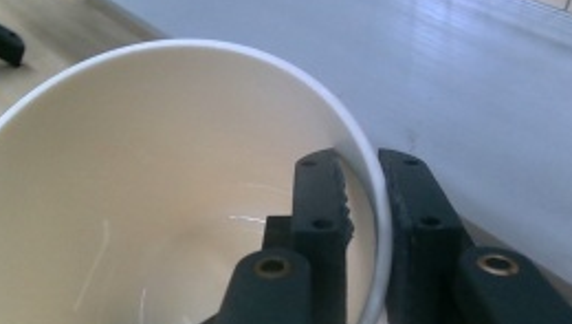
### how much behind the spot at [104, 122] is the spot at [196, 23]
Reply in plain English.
Around 6.6 in deeper.

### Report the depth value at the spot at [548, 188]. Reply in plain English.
The camera is 7.7 in from the spot at [548, 188].

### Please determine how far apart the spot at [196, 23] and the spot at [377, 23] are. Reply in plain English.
Close to 4.6 in.

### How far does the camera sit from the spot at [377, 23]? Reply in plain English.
Around 11.2 in.

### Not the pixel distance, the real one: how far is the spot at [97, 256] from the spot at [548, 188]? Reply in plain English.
It's about 7.0 in.

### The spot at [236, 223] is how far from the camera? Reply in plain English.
Roughly 7.5 in from the viewpoint.

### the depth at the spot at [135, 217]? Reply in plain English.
6.9 in, roughly.

